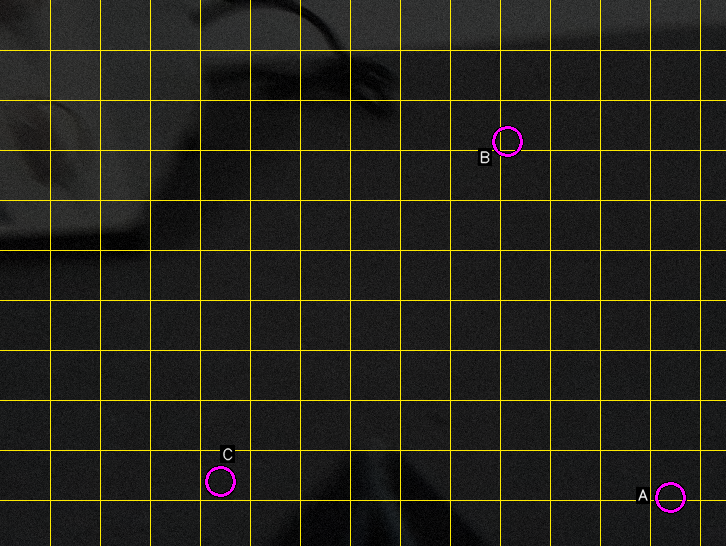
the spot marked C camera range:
29 centimeters
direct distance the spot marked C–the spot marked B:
35 centimeters
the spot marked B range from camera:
56 centimeters
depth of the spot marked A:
27 centimeters
